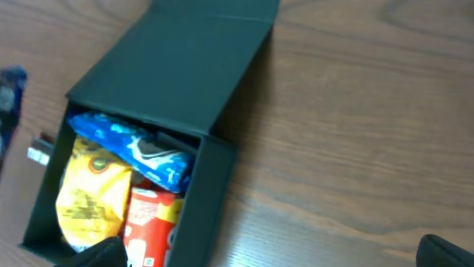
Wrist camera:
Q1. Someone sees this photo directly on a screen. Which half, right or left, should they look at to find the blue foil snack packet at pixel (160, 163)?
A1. left

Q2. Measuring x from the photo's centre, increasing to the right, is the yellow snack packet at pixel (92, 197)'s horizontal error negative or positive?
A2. negative

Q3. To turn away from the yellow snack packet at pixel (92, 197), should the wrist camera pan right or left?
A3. right

